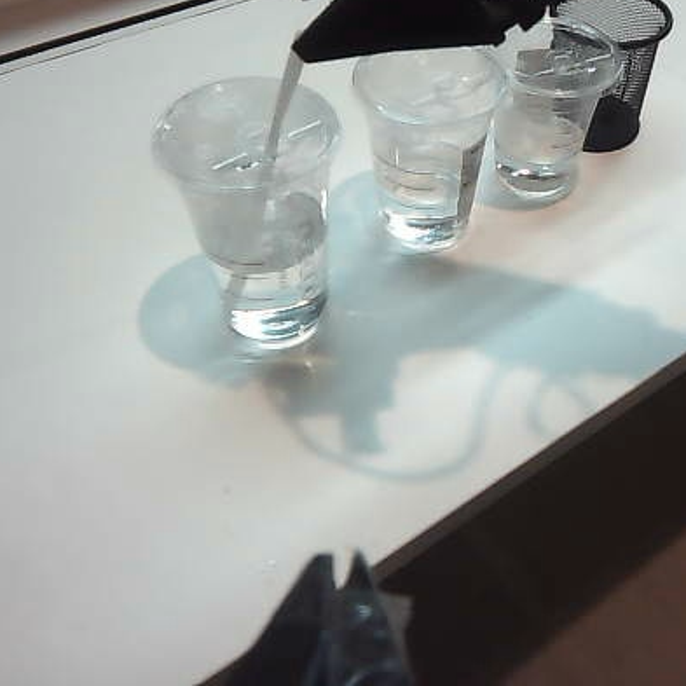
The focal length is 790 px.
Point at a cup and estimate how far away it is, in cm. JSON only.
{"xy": [255, 206], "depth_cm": 40.1}
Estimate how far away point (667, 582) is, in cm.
112.2
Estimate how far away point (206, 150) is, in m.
0.403
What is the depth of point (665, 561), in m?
1.142
